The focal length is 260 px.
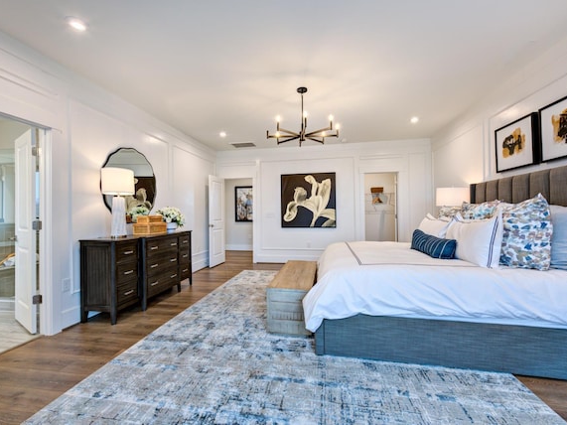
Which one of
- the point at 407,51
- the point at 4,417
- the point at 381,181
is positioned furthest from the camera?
the point at 381,181

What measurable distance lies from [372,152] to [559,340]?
4.58 meters

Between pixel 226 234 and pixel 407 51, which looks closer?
pixel 407 51

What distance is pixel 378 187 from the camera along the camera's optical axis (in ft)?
23.8

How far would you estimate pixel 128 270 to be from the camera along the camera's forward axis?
2960 mm

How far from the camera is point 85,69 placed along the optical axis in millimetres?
2717

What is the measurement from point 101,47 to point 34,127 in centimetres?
106

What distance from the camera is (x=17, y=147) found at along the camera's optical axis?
9.32ft

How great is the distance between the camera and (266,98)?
11.4ft

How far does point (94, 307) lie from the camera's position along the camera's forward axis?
278 centimetres

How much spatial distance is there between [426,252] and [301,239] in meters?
3.61

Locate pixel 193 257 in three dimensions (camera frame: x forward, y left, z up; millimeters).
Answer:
(5118, 1754, -877)

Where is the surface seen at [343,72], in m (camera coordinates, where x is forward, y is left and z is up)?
(2.87, -0.64, 1.51)

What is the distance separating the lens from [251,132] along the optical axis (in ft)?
16.2

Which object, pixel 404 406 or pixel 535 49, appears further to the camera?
pixel 535 49

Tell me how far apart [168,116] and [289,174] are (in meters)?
2.86

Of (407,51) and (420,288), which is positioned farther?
(407,51)

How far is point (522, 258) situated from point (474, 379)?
0.93 m

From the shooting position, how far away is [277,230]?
6.21 metres

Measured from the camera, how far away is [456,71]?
292 cm

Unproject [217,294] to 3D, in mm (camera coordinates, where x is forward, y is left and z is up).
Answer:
(3668, 911, -1138)

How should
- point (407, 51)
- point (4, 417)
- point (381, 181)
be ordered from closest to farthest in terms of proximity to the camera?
point (4, 417)
point (407, 51)
point (381, 181)

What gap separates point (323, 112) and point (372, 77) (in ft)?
3.52
